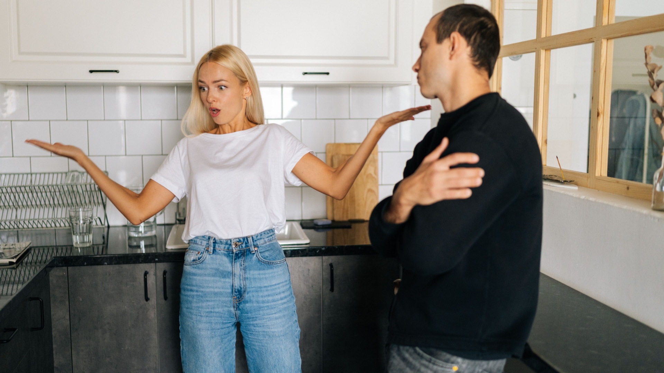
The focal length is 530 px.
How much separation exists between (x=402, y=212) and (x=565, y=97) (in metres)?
1.32

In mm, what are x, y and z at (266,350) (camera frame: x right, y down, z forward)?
(-212, 527, 1711)

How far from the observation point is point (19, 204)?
252 cm

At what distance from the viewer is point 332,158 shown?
2.66 m

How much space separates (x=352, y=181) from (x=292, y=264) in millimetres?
576

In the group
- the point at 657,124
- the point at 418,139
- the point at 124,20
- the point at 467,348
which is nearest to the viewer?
the point at 467,348

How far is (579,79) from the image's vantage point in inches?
77.9

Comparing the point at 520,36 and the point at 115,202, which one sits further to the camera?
the point at 520,36

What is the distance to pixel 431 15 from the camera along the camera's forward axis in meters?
2.71

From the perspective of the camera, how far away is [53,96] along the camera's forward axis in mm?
2541

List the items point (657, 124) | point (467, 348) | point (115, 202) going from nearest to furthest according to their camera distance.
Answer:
point (467, 348) → point (657, 124) → point (115, 202)

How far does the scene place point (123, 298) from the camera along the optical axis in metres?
2.13

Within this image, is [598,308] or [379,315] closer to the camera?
[598,308]

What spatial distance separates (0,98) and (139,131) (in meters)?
0.64

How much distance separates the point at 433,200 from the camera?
3.13ft

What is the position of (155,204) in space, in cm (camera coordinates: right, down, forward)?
(-60, 6, 179)

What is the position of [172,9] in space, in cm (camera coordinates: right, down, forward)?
(-67, -74, 223)

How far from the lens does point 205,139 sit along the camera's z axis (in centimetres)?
183

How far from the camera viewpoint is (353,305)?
2.26 m

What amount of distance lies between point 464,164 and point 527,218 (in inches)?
7.0

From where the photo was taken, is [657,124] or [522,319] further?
[657,124]

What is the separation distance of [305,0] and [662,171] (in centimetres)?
154

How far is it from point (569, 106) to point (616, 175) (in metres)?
0.40
